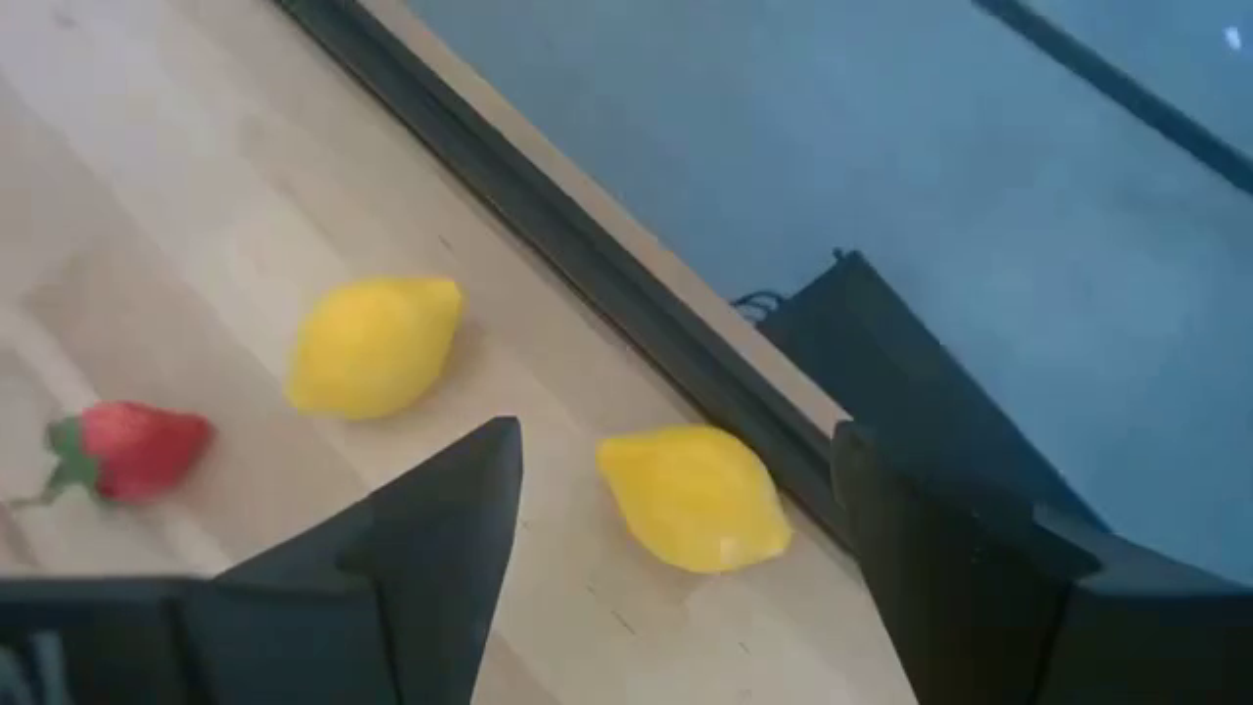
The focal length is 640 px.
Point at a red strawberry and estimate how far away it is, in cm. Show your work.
Pixel: (122, 445)
Edges: (114, 402), (114, 502)
Size in pixels = 502 - 402 = 100 px
Actual size ≈ 3.1 cm
Distance from the camera = focal length × actual size / size in pixels = 640 × 3.1 / 100 = 19.8 cm
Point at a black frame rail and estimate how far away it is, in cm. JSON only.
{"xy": [588, 255], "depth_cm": 22.4}
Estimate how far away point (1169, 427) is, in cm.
92.3
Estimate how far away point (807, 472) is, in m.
0.211
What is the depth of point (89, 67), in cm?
25.6
